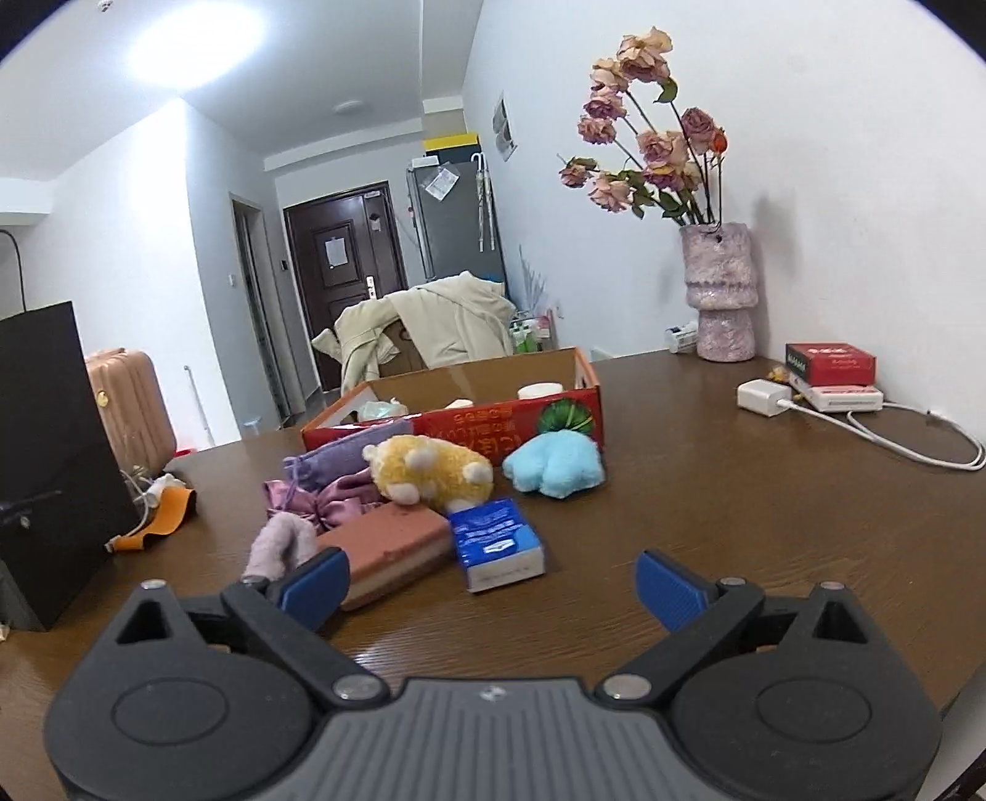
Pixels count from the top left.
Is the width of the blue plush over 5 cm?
Yes.
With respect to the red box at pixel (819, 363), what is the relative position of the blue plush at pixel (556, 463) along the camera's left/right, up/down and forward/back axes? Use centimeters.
33.9 cm left, 11.4 cm down, 5.3 cm back.
